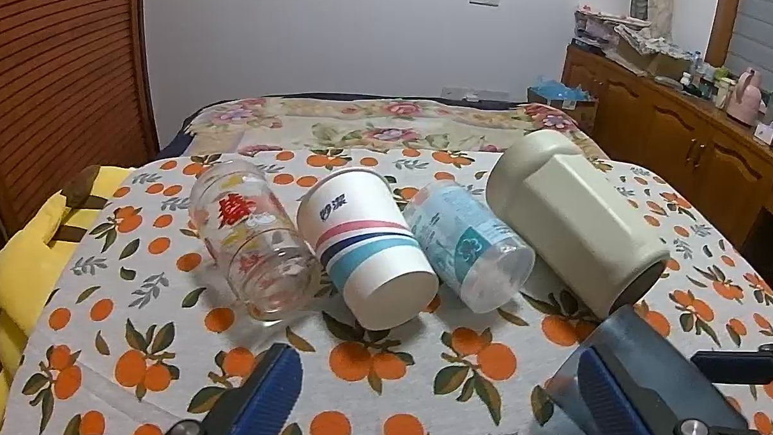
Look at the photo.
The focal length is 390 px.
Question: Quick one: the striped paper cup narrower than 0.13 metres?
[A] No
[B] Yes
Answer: B

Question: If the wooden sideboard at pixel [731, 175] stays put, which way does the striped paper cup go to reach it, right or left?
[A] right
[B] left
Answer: A

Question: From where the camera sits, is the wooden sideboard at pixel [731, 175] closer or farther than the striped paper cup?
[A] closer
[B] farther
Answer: B

